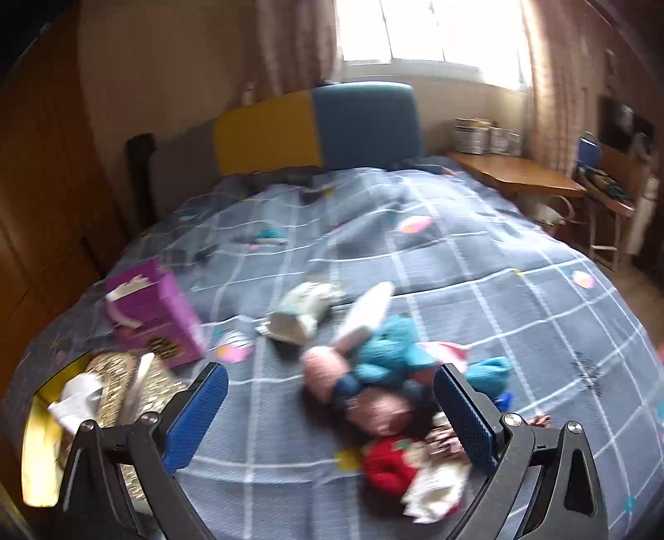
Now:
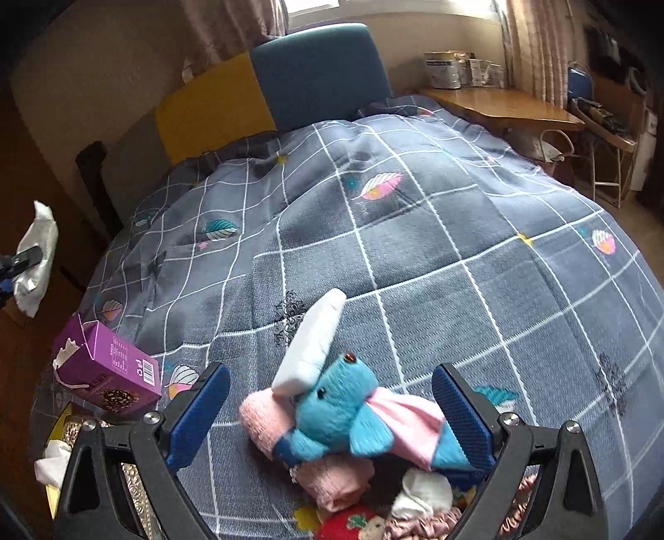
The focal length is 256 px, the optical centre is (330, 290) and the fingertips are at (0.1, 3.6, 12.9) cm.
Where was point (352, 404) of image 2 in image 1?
[407, 341]
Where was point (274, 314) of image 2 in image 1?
[325, 302]
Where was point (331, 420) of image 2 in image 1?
[393, 351]
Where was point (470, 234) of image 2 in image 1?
[478, 264]
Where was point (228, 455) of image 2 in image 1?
[276, 405]
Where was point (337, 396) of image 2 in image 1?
[398, 334]
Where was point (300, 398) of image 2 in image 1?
[357, 349]
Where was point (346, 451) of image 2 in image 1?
[399, 380]
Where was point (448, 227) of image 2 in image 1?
[464, 258]
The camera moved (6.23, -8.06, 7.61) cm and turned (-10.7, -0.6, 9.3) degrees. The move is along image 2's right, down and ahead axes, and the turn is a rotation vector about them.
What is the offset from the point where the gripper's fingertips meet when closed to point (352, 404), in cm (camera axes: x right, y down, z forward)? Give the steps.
In image 1: (407, 341)
Lens distortion: small
Without the rotation = (407, 341) rotated by (10.7, 0.6, -9.3) degrees = (412, 280)
Shift in y = 280 − 404 = -124 px
Pixels from centre = 280 − 290 = -10 px
Depth = (focal length × move down − pixels from centre × move ahead) ÷ shift = (256 × (-8.06) − (-10) × 7.61) ÷ (-124) = (-2063.36 − (-76.1)) ÷ (-124) = -1987.26 ÷ (-124) = 16.0 cm
Right of the camera ≈ 1.5 cm
Down from the camera ≈ 7.7 cm
From the fingertips = (right, down, depth) − fingertips = (1.5, 7.7, 16.0) − (0.1, 3.6, 12.9) = (1.4, 4.1, 3.1) cm
Is that point where the fingertips would close? no
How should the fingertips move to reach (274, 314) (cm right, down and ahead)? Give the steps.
In image 1: (325, 302)
Lens distortion: small
Without the rotation = (325, 302) rotated by (10.7, 0.6, -9.3) degrees = (326, 255)
Shift in y = 255 − 314 = -59 px
Pixels from centre = 255 − 290 = -35 px
Depth = (focal length × move down − pixels from centre × move ahead) ÷ shift = (256 × (-8.06) − (-35) × 7.61) ÷ (-59) = (-2063.36 − (-266.35)) ÷ (-59) = -1797.01 ÷ (-59) = 30.5 cm
Right of the camera ≈ -6.7 cm
Down from the camera ≈ 3.0 cm
From the fingertips = (right, down, depth) − fingertips = (-6.7, 3.0, 30.5) − (0.1, 3.6, 12.9) = (-6.8, -0.6, 17.6) cm
Is that point where the fingertips would close? no
